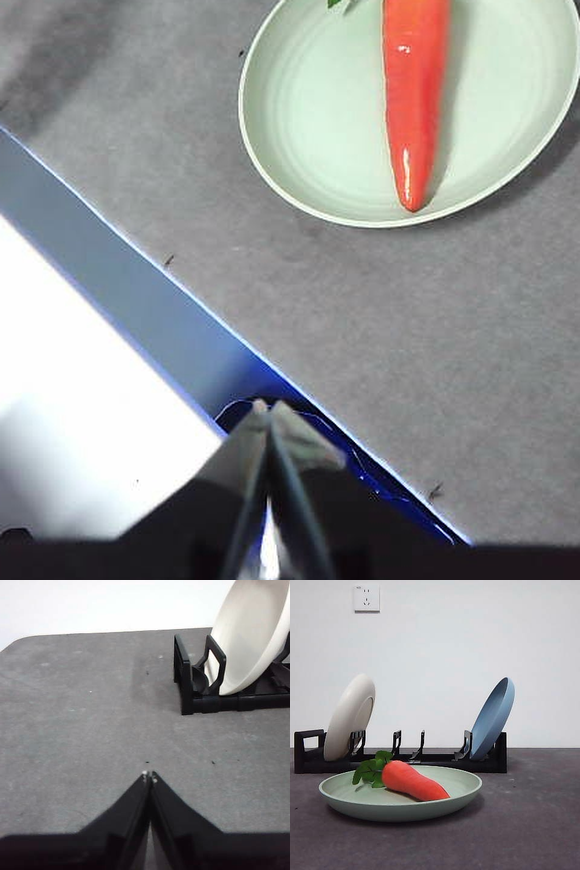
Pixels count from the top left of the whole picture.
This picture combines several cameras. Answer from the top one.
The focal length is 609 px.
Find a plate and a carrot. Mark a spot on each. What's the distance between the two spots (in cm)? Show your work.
Plate: at (504, 103), depth ~ 35.5 cm
Carrot: at (414, 78), depth ~ 34.6 cm
Offset in the image plane ~ 5.6 cm
Depth offset = 35.5 - 34.6 = 0.9 cm
Total distance = sqrt(offset in the image plane**2 + depth offset**2) = sqrt(5.6**2 + 0.9**2) = 5.7 cm
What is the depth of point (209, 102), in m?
0.434
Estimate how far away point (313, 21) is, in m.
0.414
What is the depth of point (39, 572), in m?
0.054
